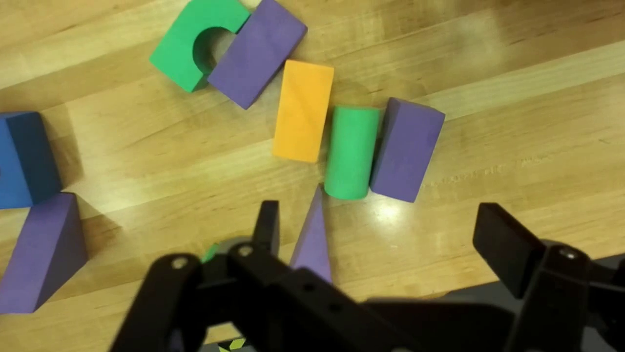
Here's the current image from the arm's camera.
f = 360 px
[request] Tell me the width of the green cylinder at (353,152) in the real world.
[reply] 1.4 in
